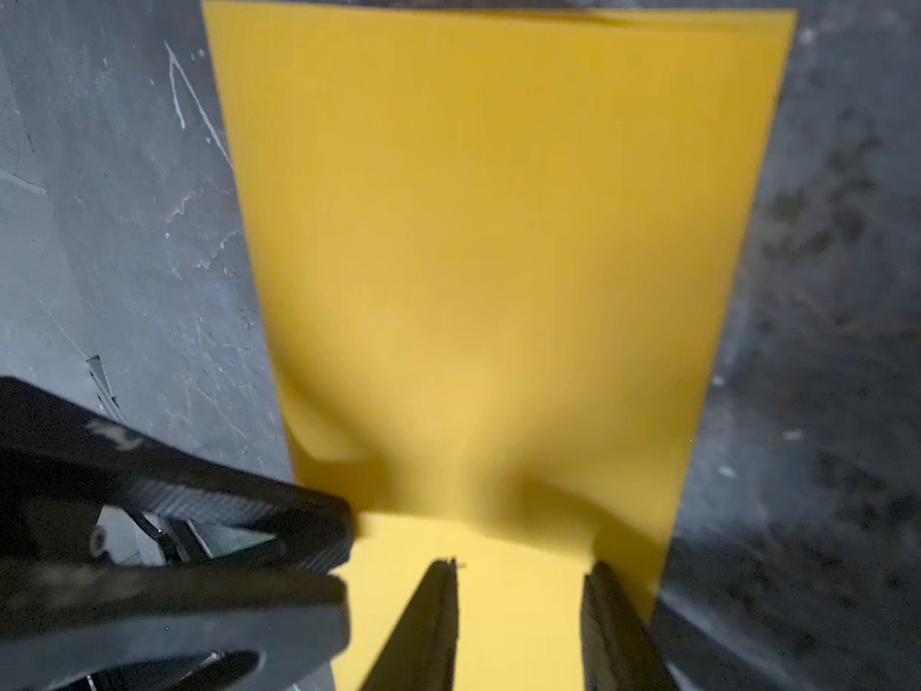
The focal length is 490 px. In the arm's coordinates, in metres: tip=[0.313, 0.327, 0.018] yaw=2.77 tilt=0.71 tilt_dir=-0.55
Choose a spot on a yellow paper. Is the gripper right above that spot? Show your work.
Yellow paper: at (496, 177)
Going straight down, the gripper lands at: (534, 566)
Error right in the picture ≈ -0.006 m
Error up in the picture ≈ 0.071 m
Picture right, in the arm's axes = (cos(yaw), sin(yaw)) = (cos(2.77), sin(2.77)) = (-0.932, 0.363)
Picture up, in the arm's axes = (-sin(yaw), cos(yaw)) = (-0.363, -0.932)
Move = error right × picture right + error up × picture up = -0.006 × (-0.932, 0.363) + 0.071 × (-0.363, -0.932) = (-0.020, -0.068) m
Goal = tip + move = (0.313, 0.327) + (-0.020, -0.068) = (0.293, 0.259) m
Length of the move = √((-0.020)² + (-0.068)²) = 0.071 m
Lined up (within 0.02 m)? 0.071 ≥ 0.02, so no
